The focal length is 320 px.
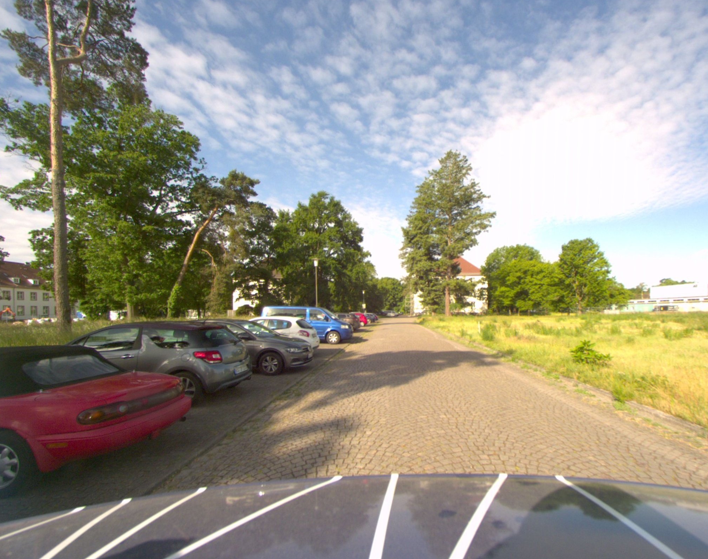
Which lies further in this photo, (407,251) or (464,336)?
(407,251)

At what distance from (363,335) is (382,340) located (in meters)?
4.77

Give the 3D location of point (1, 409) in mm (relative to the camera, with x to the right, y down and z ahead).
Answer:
(-3156, 1201, 3262)

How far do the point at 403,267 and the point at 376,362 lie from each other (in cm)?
5389

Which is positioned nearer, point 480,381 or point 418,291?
point 480,381

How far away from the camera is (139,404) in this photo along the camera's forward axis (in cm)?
362

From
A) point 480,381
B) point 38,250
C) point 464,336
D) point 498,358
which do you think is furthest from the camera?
point 38,250

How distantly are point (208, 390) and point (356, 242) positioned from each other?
68247 millimetres

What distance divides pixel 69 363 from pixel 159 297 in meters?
42.1

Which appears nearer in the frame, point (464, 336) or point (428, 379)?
point (428, 379)

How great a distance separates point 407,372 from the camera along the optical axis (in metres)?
8.41

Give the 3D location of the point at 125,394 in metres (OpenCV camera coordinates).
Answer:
(-2.53, 1.31, 3.87)

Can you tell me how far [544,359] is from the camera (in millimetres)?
8584

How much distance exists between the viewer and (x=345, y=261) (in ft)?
224

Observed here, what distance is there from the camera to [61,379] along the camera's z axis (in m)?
3.96

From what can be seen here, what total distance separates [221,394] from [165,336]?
1.39 meters

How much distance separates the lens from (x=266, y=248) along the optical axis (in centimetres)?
6125

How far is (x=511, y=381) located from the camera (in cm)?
706

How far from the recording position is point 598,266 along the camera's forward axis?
39.5 meters

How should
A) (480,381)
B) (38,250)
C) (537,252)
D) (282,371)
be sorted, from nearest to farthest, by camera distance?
(480,381), (282,371), (38,250), (537,252)

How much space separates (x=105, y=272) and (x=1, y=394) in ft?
144

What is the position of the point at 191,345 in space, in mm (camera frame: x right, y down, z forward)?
(-2746, 1153, 5869)

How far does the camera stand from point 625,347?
11.1m
